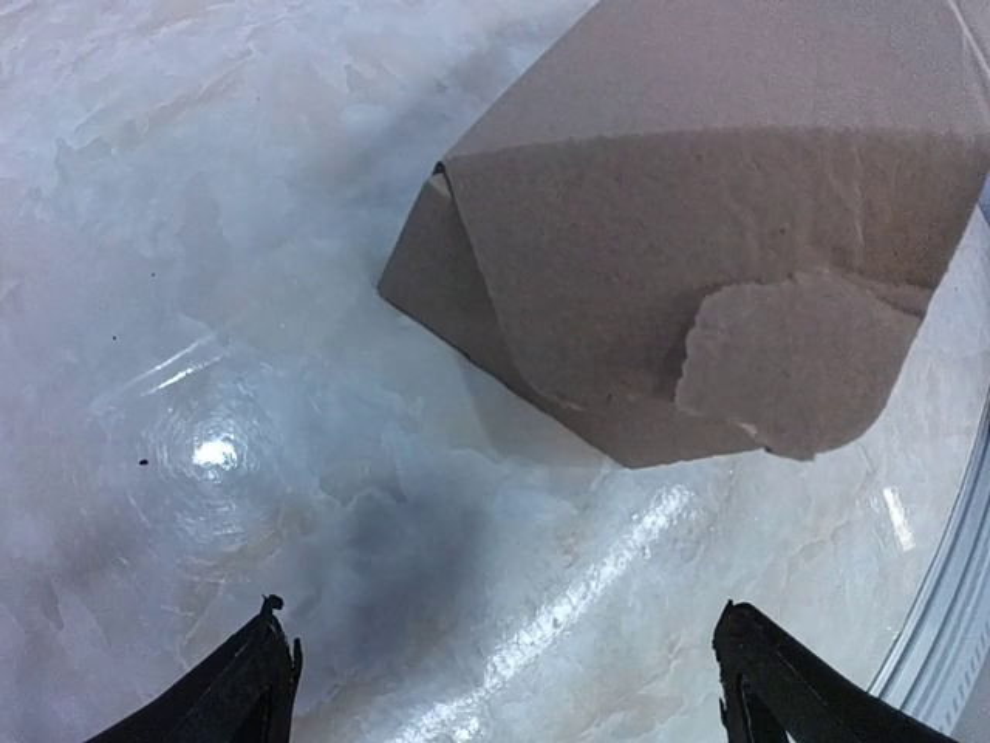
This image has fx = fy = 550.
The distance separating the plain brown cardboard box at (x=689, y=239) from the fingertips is 3 in.
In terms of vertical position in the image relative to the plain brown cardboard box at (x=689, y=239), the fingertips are further down.
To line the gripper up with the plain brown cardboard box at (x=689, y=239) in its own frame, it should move 1 in to the right and 3 in up.
